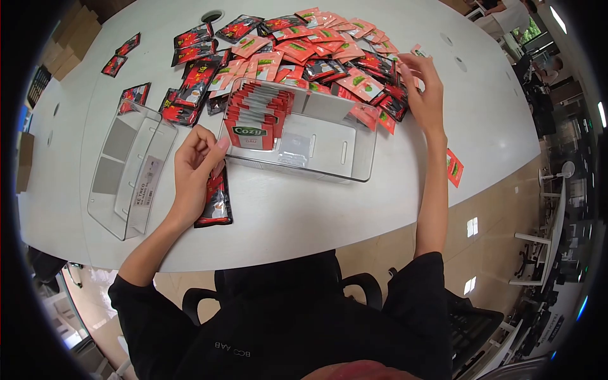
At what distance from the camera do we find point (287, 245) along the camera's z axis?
0.955 ft

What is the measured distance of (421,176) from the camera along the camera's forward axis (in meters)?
0.357

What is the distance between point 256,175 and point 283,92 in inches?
5.17

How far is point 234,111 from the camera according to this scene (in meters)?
0.228

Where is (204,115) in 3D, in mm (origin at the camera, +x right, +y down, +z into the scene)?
(-188, -105, 287)

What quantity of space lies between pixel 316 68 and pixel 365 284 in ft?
1.984

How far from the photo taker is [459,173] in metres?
0.377

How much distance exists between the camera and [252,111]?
23.4 cm

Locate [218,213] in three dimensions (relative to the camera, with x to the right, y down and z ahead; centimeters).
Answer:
(-14.3, 5.6, 26.6)

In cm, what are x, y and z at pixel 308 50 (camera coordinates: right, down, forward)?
(-0.9, -23.7, 31.3)

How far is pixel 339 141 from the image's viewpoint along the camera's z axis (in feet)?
1.078

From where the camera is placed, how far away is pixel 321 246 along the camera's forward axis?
30.4cm

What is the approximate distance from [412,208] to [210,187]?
0.367 m

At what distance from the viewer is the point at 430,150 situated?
296mm

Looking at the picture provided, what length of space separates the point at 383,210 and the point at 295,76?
281 millimetres

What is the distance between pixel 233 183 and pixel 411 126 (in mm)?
356

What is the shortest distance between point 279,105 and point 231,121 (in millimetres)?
67

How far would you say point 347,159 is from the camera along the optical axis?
32.9 cm
